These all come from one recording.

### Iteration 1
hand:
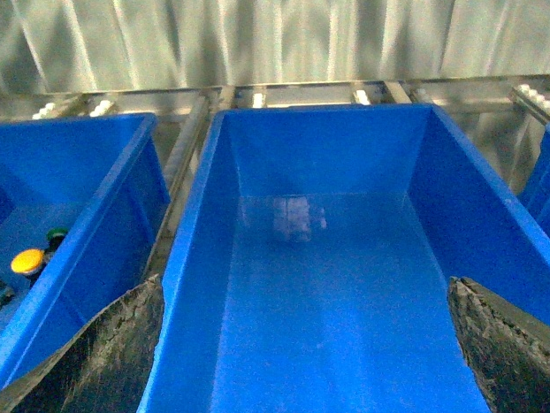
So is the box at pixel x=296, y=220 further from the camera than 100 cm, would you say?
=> No.
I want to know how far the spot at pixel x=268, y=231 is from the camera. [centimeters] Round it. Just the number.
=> 60
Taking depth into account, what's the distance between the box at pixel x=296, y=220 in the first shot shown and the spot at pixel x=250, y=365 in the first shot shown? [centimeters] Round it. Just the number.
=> 27

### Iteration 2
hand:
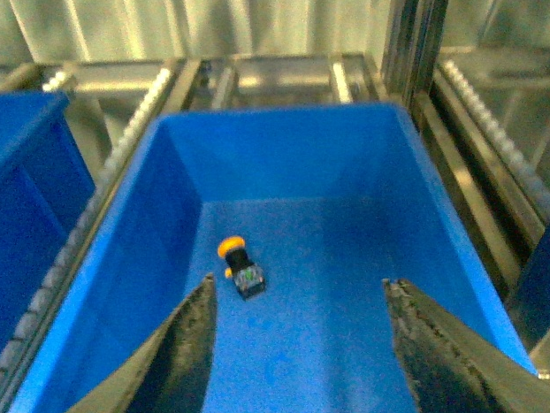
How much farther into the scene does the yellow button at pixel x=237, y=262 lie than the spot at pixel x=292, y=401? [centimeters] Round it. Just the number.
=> 12
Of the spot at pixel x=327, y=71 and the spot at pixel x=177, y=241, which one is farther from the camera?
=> spot at pixel x=327, y=71
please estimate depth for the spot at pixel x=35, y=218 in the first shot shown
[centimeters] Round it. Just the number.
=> 65
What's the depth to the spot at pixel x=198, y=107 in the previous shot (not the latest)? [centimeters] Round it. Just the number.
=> 103
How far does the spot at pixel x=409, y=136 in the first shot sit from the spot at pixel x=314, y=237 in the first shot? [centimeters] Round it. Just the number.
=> 24
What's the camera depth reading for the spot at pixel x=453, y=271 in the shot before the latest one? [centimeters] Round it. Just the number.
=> 48
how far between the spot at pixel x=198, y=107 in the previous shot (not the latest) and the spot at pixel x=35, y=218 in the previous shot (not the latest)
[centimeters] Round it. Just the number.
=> 54
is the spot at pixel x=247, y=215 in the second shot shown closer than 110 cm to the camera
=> Yes.
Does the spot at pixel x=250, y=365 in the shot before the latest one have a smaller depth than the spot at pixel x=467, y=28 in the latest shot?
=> Yes.
